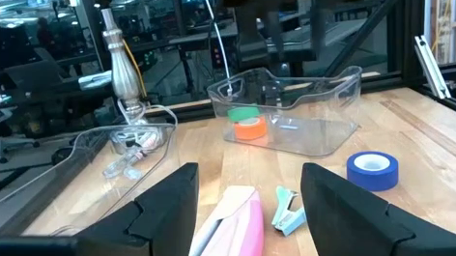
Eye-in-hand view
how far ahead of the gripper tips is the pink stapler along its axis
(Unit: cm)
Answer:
15.7
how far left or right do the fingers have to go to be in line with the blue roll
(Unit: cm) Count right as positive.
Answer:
18.4
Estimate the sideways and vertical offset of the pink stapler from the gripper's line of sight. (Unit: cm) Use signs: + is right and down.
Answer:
[-0.2, 16.1]
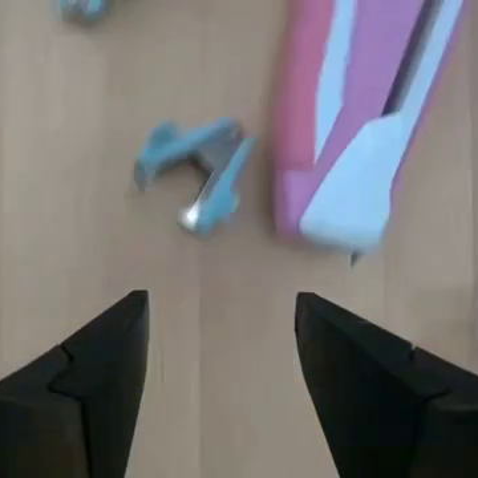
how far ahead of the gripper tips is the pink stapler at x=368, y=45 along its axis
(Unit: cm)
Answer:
10.4
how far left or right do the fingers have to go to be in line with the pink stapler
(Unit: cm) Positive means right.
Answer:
6.8
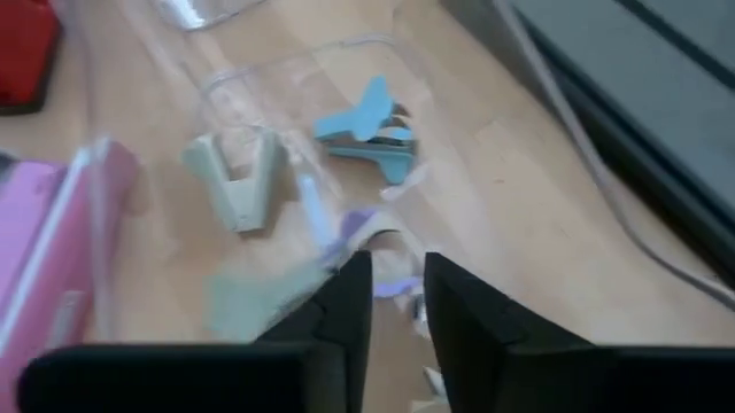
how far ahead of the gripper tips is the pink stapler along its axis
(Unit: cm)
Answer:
7.9
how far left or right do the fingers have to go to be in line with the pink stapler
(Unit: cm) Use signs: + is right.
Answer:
-17.1
